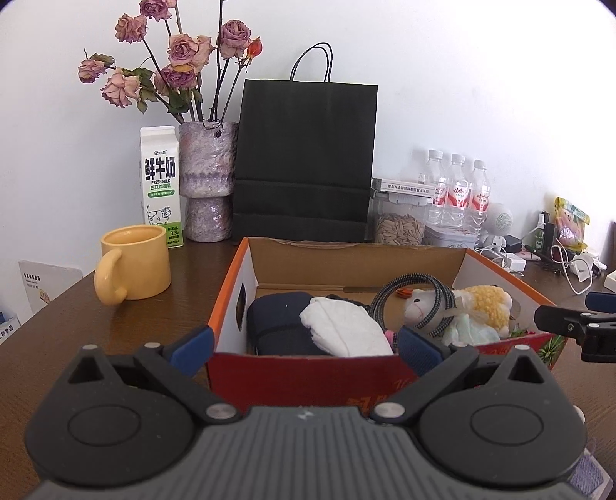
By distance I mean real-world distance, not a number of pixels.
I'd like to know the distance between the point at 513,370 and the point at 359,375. 10.3 cm
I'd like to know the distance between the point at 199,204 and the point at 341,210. 27.6 cm
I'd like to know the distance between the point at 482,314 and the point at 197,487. 26.4 cm
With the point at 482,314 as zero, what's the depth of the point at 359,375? -6.7 cm
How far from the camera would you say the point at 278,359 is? 15.0 cm
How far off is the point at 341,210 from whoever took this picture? 52.8 cm
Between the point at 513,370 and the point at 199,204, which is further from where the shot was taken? the point at 199,204
